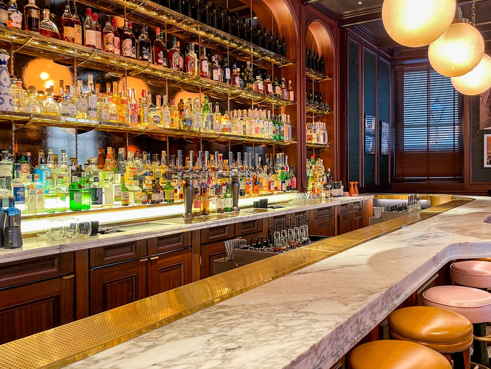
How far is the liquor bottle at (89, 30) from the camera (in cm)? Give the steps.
Edges: (88, 8), (90, 47)
Physical size ~ 28.7 cm
Apparent size = sqrt((90 - 88)**2 + (47 - 8)**2) = 39 px
Focal length ~ 400 px
Depth = focal length * physical size / apparent size = 400 * 28.7 / 39 = 294.4 cm
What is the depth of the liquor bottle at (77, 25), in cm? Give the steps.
Edges: (76, 6), (78, 44)
Physical size ~ 27.5 cm
Apparent size = sqrt((78 - 76)**2 + (44 - 6)**2) = 38 px
Depth = focal length * physical size / apparent size = 400 * 27.5 / 38 = 289.5 cm
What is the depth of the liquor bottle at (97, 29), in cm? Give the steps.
Edges: (96, 13), (99, 49)
Physical size ~ 27.3 cm
Apparent size = sqrt((99 - 96)**2 + (49 - 13)**2) = 36 px
Depth = focal length * physical size / apparent size = 400 * 27.3 / 36 = 303.3 cm
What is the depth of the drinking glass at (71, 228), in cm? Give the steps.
Edges: (71, 217), (71, 237)
Physical size ~ 11.8 cm
Apparent size = 237 - 217 = 20 px
Depth = focal length * physical size / apparent size = 400 * 11.8 / 20 = 236.0 cm
